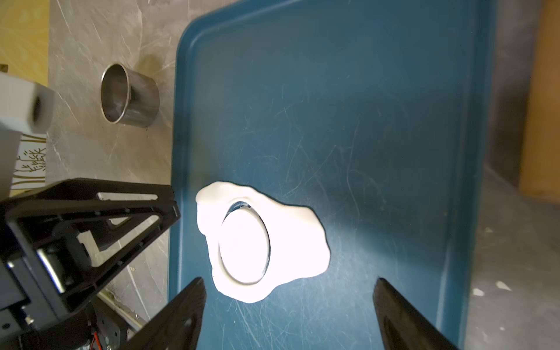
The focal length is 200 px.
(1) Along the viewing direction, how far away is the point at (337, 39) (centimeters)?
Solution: 15.4 cm
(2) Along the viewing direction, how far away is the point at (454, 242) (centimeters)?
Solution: 12.2 cm
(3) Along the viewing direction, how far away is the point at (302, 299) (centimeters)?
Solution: 16.8 cm
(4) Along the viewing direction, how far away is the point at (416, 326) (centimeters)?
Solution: 6.6 cm
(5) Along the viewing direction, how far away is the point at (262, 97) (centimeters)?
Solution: 18.4 cm
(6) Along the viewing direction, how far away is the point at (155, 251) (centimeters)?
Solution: 26.9 cm
